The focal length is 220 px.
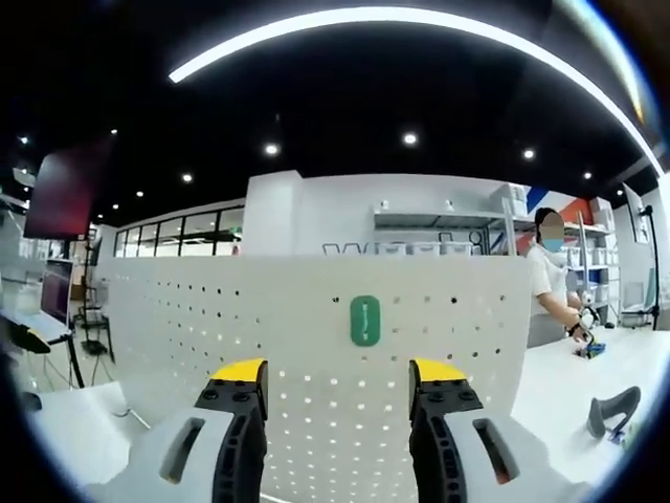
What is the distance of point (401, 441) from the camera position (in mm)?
160

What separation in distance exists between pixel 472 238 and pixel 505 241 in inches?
19.30

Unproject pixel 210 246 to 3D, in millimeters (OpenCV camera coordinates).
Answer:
(-2349, -235, 3606)

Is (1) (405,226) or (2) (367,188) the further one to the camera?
(2) (367,188)

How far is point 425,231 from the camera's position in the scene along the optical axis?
252.6 centimetres

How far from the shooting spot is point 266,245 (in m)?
2.573

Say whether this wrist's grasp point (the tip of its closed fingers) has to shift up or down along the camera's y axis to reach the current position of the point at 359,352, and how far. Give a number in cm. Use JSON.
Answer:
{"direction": "down", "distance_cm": 2.5}

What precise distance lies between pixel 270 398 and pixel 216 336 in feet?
0.295

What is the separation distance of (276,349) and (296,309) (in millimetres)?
46

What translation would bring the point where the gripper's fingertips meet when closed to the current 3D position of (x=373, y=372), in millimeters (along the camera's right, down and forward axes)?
(19, 44, 48)

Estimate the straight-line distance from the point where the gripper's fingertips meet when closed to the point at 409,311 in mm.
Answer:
70

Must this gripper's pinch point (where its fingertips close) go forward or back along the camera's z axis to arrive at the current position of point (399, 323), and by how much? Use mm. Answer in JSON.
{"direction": "forward", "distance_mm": 49}

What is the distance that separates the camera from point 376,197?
2.706 m

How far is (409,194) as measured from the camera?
2640 mm

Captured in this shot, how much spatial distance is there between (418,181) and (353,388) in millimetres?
2911

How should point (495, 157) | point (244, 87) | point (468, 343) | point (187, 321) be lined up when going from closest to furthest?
point (468, 343)
point (187, 321)
point (244, 87)
point (495, 157)

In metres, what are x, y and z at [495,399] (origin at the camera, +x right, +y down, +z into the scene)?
(0.159, 0.142, 0.147)

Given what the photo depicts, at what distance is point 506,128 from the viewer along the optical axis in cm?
171.4

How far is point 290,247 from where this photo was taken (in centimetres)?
256.2

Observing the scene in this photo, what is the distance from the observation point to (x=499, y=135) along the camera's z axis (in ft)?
6.104

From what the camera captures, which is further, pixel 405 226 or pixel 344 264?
pixel 405 226

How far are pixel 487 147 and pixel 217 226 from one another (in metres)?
4.510

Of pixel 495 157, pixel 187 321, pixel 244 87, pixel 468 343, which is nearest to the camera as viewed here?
pixel 468 343

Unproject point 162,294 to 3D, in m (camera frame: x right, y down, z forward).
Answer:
(-0.244, 0.049, 0.234)

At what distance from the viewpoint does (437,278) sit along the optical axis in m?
0.175

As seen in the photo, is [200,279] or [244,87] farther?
[244,87]

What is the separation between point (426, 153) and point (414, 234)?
110.8 centimetres
